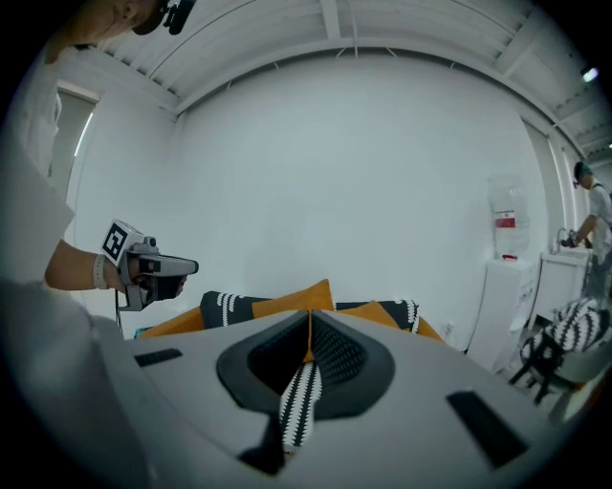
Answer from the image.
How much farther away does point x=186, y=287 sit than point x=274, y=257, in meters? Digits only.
0.221
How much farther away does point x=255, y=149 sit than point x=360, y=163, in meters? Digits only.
0.164
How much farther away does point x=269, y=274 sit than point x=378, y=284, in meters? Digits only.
0.160
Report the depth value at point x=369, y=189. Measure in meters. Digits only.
0.786
